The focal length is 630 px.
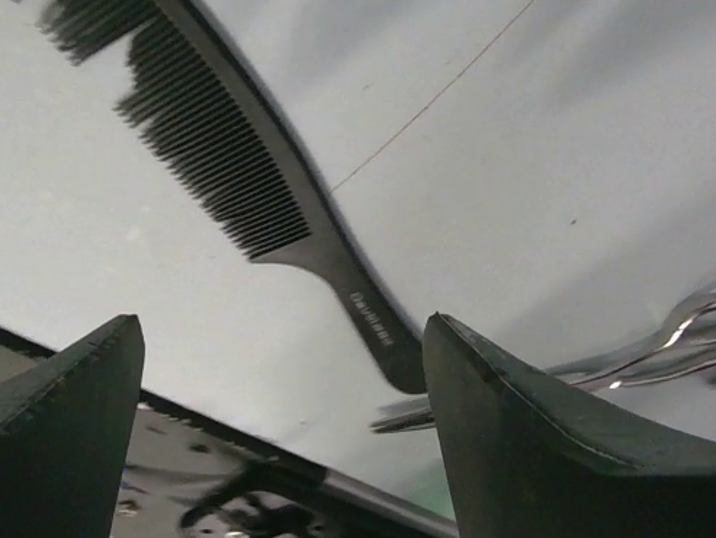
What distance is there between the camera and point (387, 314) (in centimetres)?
22.4

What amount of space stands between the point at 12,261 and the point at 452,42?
0.15 metres

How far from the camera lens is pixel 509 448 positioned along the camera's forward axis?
96mm

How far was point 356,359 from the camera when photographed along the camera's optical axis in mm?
243

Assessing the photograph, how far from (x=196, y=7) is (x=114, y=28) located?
0.02 m

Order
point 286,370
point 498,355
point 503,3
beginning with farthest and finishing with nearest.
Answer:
point 286,370, point 503,3, point 498,355

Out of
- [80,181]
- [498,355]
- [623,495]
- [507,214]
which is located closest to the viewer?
[623,495]

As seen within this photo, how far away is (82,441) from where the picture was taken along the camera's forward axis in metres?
0.10

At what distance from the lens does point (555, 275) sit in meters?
0.22

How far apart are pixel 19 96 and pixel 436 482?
0.25 metres

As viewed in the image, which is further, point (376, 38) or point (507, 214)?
point (507, 214)

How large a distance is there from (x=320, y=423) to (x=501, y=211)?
0.13 m

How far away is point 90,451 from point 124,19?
101mm

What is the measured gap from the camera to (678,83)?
0.17m

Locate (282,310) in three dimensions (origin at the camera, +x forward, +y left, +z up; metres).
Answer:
(0.221, 0.027, -0.015)

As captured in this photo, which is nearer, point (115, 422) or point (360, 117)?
point (115, 422)

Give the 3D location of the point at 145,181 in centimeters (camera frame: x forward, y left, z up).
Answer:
(17.8, 6.3, 2.6)

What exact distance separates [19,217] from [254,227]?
7.4cm

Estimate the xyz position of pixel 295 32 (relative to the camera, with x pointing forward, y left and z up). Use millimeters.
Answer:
(152, 16, 58)

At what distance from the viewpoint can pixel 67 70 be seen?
0.15 m

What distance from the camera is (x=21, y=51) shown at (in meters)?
0.15

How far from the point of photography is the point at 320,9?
148mm

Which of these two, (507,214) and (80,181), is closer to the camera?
(80,181)
